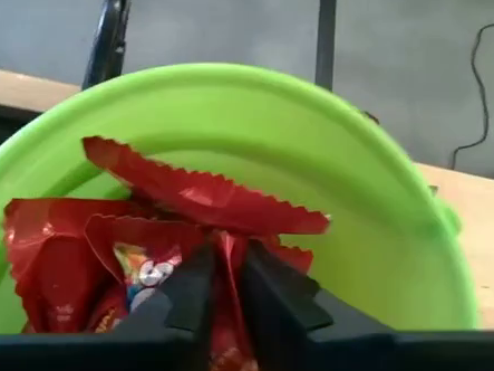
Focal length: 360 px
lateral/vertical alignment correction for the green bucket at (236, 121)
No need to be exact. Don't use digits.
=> Zero centimetres to the right; four centimetres up
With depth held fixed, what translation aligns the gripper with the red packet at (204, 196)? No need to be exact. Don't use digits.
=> One centimetre to the left; two centimetres up
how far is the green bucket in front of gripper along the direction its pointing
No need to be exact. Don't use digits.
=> Two centimetres
